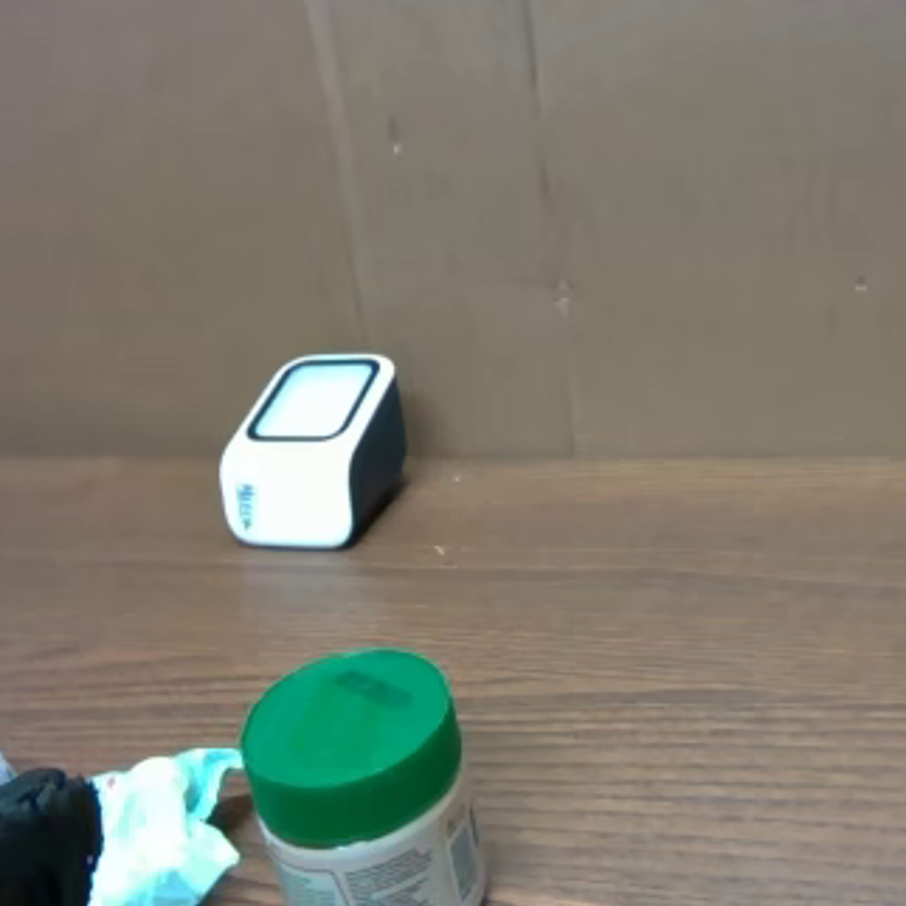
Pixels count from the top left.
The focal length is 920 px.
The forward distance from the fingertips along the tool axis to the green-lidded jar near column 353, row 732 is 147 millimeters.
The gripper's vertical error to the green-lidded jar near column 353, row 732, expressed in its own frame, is 111 millimeters down.
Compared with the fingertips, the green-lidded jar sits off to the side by 65 millimeters left.
